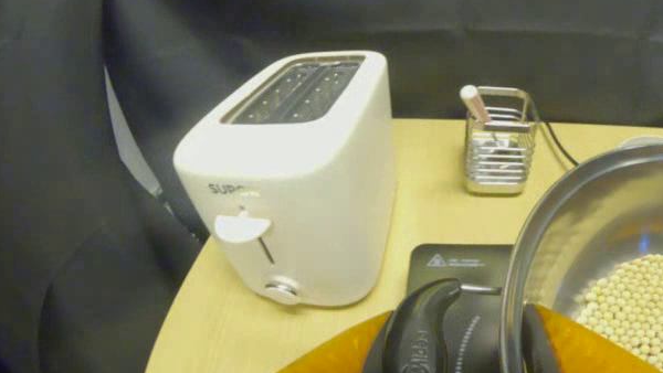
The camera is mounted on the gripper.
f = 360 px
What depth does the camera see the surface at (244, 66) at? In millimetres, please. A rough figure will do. 538
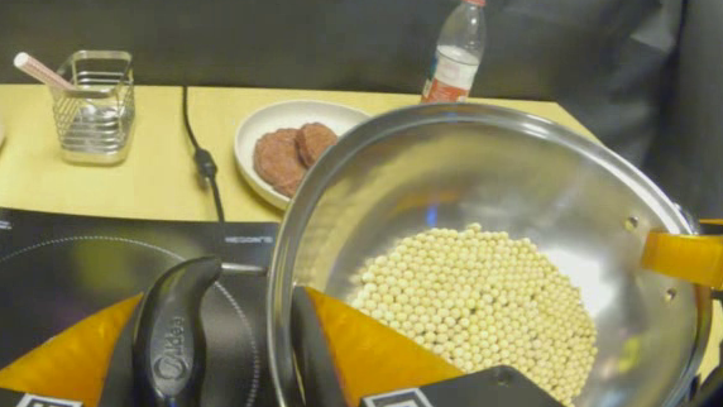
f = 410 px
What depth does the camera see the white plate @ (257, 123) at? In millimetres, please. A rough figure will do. 475
